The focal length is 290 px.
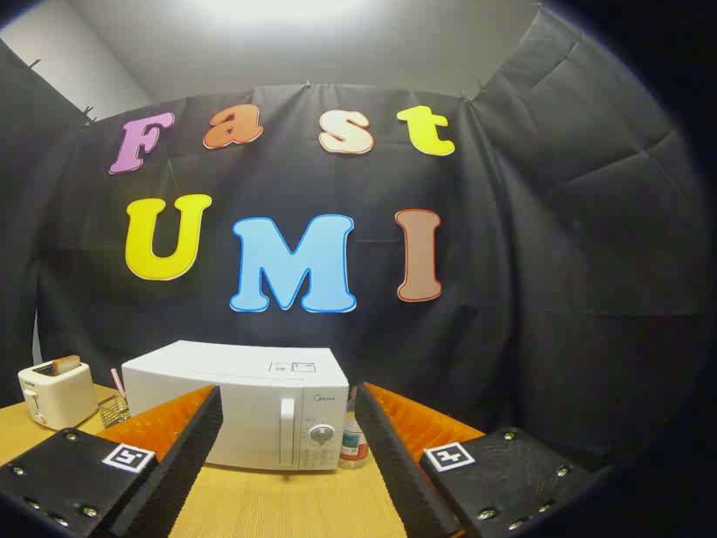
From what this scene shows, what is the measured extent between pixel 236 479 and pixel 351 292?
23.11 inches

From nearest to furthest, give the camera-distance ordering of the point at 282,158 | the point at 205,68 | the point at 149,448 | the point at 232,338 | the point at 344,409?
the point at 149,448 → the point at 344,409 → the point at 232,338 → the point at 282,158 → the point at 205,68

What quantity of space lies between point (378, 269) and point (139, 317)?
29.08 inches

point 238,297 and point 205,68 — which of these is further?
point 205,68

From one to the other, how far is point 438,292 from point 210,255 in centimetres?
66.8

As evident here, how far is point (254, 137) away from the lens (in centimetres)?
83.8

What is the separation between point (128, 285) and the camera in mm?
677

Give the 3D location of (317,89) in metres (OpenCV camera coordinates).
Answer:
(-0.109, -0.804, 0.908)

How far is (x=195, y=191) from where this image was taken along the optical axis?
775 millimetres

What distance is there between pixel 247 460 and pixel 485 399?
717 millimetres

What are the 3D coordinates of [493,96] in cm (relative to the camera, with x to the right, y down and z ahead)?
(62.3, -80.1, 88.1)

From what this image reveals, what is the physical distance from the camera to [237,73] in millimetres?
1501

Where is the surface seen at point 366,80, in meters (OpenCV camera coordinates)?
(0.151, -1.456, 1.546)

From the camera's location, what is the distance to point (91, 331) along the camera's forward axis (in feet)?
2.019

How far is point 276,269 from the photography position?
2.471 ft

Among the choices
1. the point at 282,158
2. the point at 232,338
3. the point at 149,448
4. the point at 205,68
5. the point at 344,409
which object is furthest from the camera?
the point at 205,68

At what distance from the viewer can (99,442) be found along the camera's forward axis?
0.049 meters

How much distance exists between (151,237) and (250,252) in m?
0.344

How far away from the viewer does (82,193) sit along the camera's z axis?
2.200ft

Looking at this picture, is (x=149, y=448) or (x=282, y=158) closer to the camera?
(x=149, y=448)

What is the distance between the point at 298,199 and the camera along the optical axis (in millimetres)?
806

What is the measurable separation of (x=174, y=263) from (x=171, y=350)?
35.1cm

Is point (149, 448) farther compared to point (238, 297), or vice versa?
point (238, 297)
